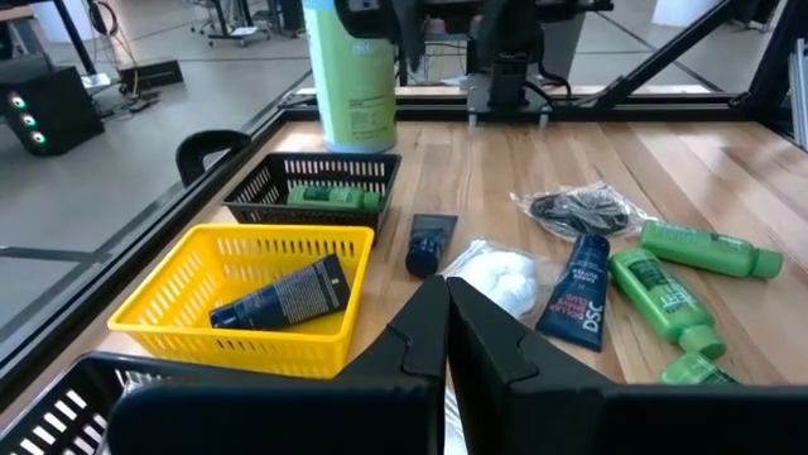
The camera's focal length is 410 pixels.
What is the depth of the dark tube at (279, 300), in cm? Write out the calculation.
Actual size: about 3.5 cm
Endpoints: (271, 283), (291, 325)
Apparent size = sqrt((291 - 271)^2 + (325 - 283)^2) = 47 px
Depth = focal length * actual size / apparent size = 410 * 3.5 / 47 = 30.5 cm
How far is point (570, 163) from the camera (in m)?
0.515
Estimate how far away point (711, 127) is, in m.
0.587
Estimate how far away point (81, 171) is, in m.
2.582
